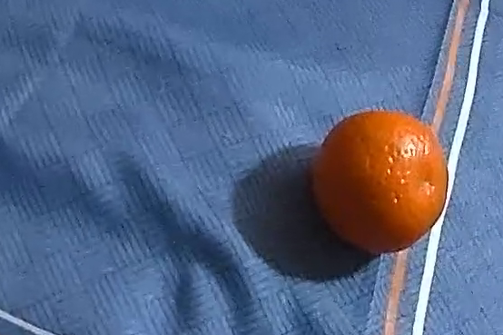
The orange at pixel x=381, y=182 measures 3.6 centimetres across.
